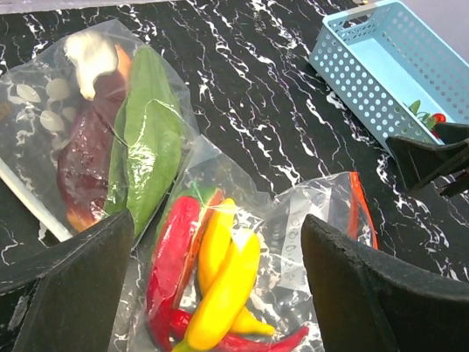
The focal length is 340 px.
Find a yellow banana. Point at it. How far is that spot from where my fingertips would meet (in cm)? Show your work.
Where the fingertips would meet: pixel (214, 220), depth ≈ 14.9 cm
Yellow banana: pixel (226, 297), depth ≈ 30.7 cm
Forward = object depth − fingertip depth = 30.7 − 14.9 = 15.8 cm
Right of the fingertips ≈ 0.9 cm
Down from the fingertips ≈ 8.9 cm
Total distance = √(forward² + right² + down²) = √(15.8² + 0.9² + 8.9²) = 18.2 cm
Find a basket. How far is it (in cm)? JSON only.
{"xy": [379, 57], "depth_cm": 66.9}
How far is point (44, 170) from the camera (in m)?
0.379
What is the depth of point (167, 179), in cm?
36.9
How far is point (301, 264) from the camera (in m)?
0.420
